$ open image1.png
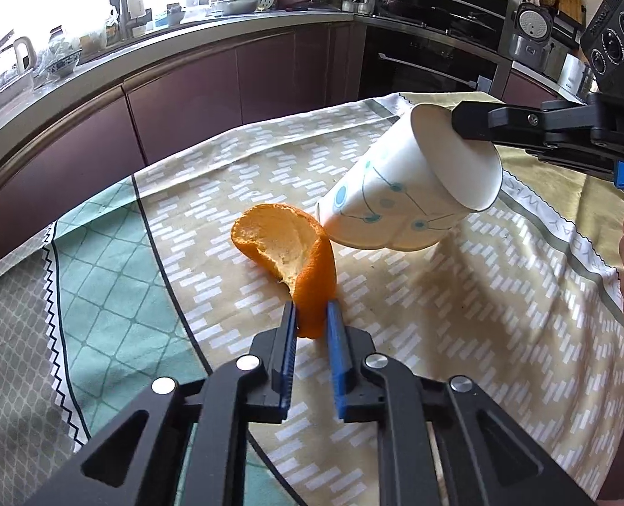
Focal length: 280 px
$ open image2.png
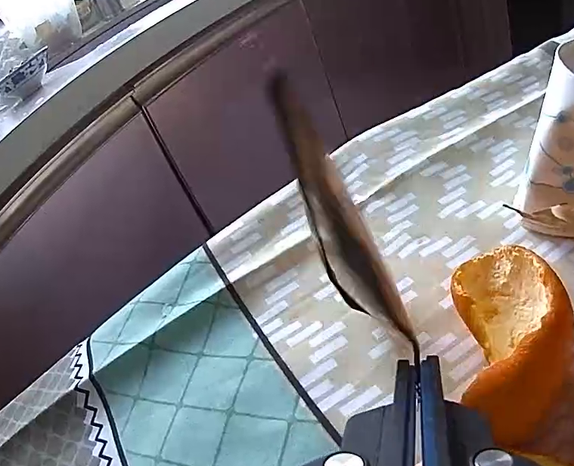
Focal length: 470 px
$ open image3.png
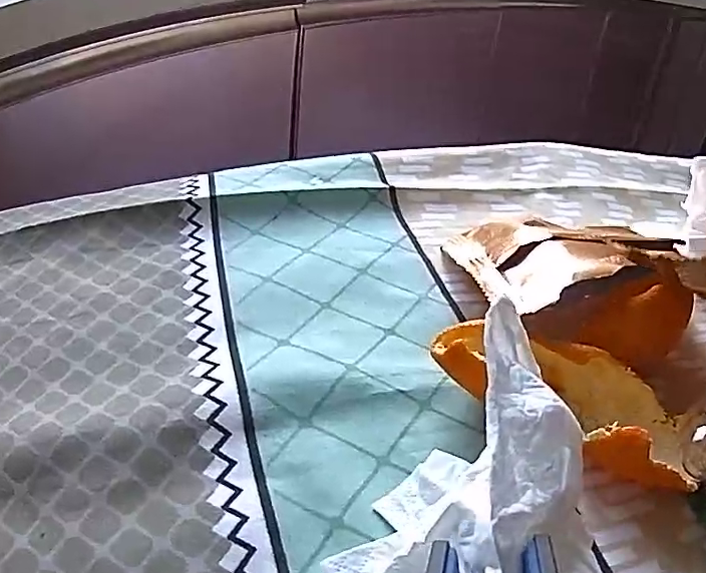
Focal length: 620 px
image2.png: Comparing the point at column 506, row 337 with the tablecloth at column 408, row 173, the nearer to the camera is the point at column 506, row 337.
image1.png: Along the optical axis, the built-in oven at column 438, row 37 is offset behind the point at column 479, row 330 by 877mm.
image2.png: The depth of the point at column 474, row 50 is 1390mm.
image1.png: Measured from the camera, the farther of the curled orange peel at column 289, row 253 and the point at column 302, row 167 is the point at column 302, row 167.
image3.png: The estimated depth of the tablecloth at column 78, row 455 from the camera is 170mm.
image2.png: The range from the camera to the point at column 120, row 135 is 493mm.
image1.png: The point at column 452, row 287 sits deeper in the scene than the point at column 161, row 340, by 31mm.
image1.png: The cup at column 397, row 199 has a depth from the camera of 109mm.
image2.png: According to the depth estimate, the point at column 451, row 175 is 230mm from the camera.
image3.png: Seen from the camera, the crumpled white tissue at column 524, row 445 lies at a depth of 124mm.
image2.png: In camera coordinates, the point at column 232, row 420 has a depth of 174mm.
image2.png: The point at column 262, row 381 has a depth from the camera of 182mm.
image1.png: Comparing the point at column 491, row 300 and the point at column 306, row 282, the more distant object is the point at column 491, row 300.
